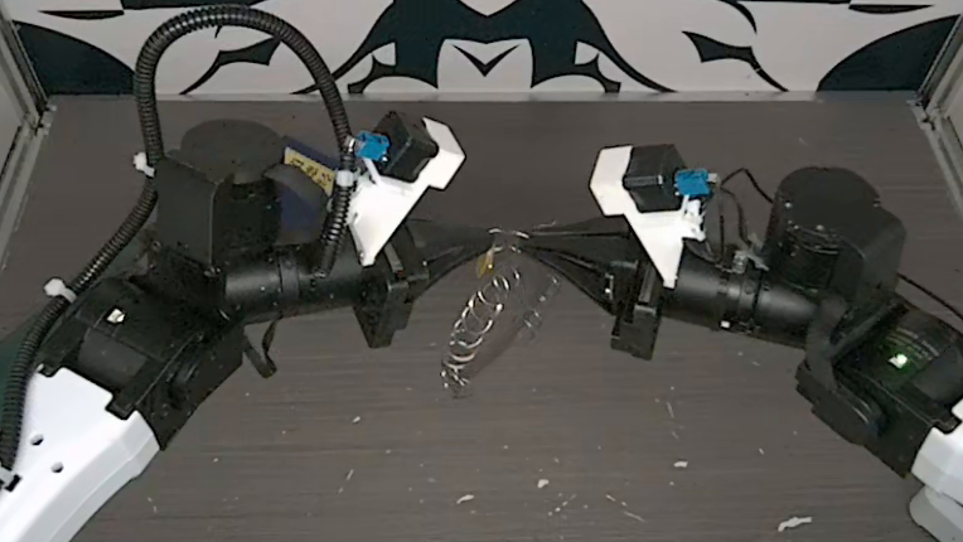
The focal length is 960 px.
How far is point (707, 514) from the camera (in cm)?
89.4
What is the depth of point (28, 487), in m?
0.449
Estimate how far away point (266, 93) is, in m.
1.259
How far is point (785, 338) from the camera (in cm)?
58.5
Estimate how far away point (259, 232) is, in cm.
53.4
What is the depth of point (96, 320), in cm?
50.4
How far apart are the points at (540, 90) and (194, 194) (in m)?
0.824
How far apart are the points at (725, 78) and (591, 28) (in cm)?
20.3
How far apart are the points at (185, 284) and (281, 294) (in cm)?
6.1
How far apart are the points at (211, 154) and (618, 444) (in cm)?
57.7
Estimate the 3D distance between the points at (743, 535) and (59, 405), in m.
0.651
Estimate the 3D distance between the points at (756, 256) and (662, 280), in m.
0.063
